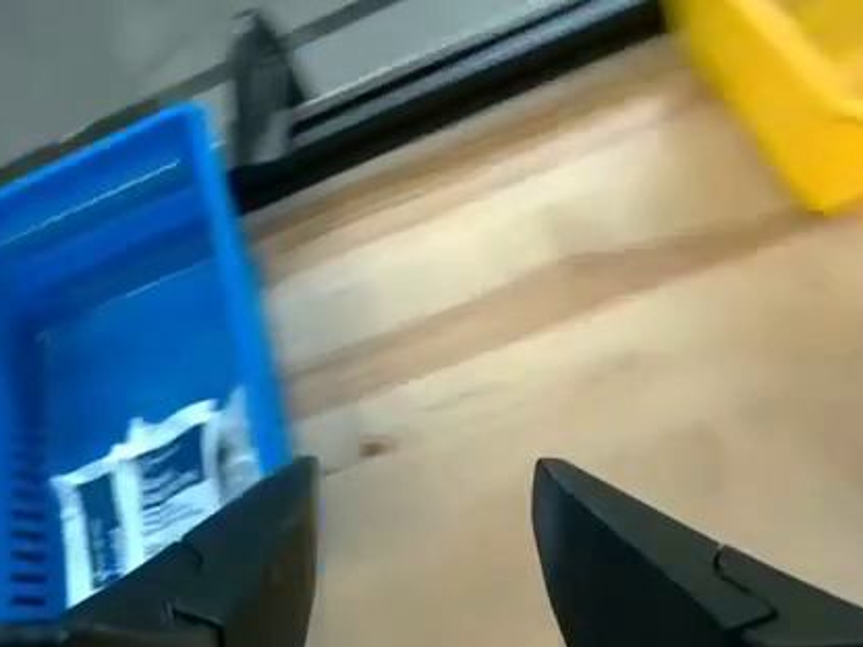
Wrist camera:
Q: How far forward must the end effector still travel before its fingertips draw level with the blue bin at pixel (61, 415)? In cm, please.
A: About 11.9 centimetres.
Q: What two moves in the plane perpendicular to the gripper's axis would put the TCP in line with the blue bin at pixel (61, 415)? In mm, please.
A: Left 116 millimetres, down 36 millimetres.
